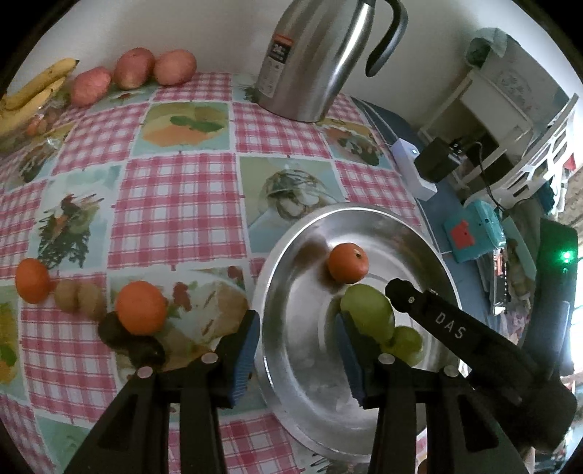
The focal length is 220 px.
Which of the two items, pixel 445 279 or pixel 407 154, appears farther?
pixel 407 154

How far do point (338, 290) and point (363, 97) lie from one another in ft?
1.534

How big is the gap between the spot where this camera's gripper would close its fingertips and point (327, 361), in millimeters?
67

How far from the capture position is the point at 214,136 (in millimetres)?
217

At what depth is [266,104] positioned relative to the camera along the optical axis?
266 millimetres

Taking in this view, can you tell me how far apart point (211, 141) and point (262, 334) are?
20.8 centimetres

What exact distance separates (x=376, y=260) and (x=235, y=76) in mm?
387

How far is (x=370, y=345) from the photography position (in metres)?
0.088

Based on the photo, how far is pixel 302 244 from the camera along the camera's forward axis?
0.583ft

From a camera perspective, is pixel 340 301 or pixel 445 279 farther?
pixel 445 279

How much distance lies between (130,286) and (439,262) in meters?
0.289

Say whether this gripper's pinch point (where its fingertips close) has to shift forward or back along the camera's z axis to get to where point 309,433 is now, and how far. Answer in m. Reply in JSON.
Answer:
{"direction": "back", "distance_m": 0.018}

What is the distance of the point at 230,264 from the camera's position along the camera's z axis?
17.2 cm

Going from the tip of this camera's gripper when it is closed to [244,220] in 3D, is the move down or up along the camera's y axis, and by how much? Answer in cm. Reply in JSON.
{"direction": "up", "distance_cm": 6.6}

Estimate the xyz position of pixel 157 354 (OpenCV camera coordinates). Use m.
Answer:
(-0.088, 0.063, 0.113)

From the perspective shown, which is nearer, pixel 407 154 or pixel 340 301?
pixel 340 301

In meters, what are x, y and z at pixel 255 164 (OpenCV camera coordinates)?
(-0.043, -0.098, 0.221)

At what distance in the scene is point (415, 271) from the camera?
0.754 feet

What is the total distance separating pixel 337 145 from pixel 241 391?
12.07 inches

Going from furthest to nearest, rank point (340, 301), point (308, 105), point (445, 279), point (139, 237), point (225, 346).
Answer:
point (308, 105)
point (445, 279)
point (340, 301)
point (139, 237)
point (225, 346)

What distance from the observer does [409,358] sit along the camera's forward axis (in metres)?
0.157

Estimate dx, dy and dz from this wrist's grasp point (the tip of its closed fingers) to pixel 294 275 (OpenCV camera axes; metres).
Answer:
(-0.001, -0.020, 0.049)

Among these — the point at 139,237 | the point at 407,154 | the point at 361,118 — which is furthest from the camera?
the point at 361,118

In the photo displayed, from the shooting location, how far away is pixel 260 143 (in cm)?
23.5

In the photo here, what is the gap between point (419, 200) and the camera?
30.8 cm

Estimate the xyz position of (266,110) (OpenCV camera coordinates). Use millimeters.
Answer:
(-42, -214, 276)

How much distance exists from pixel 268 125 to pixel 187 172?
0.424ft
